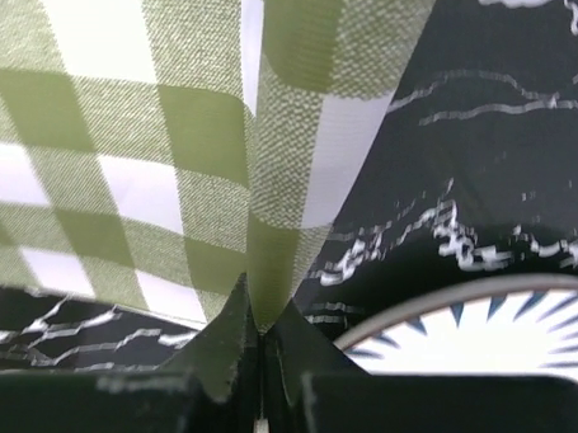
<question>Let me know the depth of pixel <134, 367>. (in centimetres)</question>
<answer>approximately 28.0 cm</answer>
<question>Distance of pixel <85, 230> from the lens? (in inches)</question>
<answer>approximately 6.9 in</answer>
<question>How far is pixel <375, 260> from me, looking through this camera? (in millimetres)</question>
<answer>approximately 237 mm</answer>
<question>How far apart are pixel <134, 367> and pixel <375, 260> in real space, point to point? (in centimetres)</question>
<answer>approximately 15.1 cm</answer>
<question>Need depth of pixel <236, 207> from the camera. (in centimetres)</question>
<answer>approximately 16.6 cm</answer>
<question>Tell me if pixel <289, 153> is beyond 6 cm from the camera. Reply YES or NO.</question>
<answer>YES</answer>
